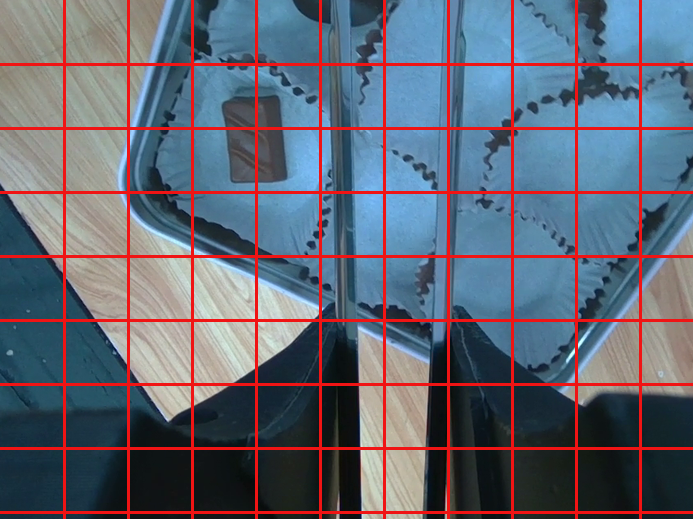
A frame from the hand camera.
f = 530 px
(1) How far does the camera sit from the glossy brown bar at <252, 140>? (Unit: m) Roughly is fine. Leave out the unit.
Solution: 0.21
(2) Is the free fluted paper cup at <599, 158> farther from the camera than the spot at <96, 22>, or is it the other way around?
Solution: spot at <96, 22>
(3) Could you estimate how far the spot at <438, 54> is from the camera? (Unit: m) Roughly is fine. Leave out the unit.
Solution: 0.18
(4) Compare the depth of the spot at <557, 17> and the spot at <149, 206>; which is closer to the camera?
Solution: spot at <557, 17>
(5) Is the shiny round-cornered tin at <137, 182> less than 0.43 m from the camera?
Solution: yes
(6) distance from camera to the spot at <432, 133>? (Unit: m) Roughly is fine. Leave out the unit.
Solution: 0.19
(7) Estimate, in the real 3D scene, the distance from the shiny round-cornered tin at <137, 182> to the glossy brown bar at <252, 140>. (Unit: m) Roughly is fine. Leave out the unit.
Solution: 0.05
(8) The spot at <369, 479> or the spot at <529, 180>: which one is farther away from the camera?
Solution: spot at <369, 479>
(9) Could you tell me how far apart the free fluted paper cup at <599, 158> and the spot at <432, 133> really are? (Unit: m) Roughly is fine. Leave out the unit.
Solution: 0.06
